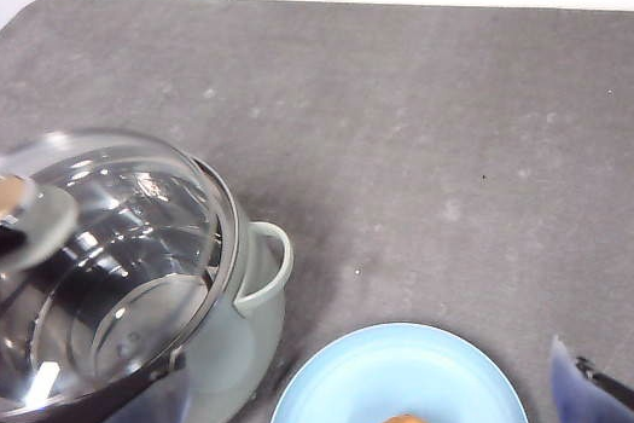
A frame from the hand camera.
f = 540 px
Prompt: The direction from the lid to the plate @ (x=383, y=371) in the image: down or up?
Response: Down.

Prompt: State whether the lid lies to the right or left of the plate @ (x=383, y=371) as seen in the image.
Response: Left.

